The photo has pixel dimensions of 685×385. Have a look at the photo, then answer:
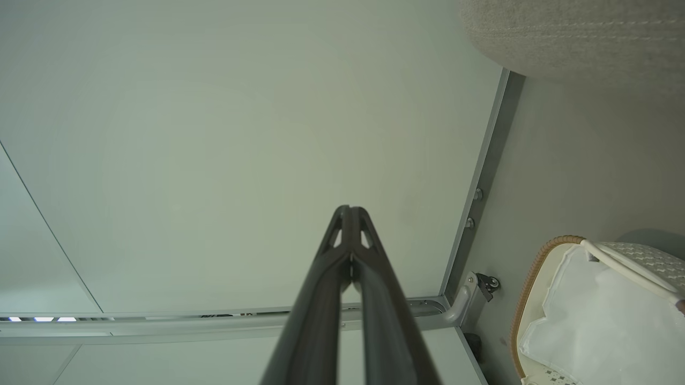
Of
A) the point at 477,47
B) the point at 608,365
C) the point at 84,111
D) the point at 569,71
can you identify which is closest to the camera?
the point at 569,71

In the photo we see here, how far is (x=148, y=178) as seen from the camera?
0.62 meters

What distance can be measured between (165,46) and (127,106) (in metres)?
0.15

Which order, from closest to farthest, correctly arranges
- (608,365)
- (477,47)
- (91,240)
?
(477,47) < (608,365) < (91,240)

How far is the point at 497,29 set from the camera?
0.24 meters

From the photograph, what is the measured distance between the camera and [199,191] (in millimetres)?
650

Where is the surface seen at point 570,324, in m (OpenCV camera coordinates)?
(0.383, 0.221, 0.425)

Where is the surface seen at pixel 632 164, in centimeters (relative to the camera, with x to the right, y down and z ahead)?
(45.7, -4.5, 39.3)

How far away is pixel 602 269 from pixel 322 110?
1.882 ft

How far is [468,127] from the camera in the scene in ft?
2.10

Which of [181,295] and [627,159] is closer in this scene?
[627,159]

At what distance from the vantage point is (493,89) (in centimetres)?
59.8

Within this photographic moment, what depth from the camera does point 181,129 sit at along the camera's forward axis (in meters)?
0.58

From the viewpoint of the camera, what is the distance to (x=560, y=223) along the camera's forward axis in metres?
0.53

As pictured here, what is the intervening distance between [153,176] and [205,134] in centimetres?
17.3

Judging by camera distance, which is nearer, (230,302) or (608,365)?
(608,365)

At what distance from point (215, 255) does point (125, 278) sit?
0.29 m

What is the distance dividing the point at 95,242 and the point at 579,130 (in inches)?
45.55

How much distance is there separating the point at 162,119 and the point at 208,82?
5.23 inches

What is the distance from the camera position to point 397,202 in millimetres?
730

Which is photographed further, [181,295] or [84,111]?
[181,295]

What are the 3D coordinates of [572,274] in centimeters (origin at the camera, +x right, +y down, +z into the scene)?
(36.3, 13.1, 40.3)

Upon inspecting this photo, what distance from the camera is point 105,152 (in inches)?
22.72
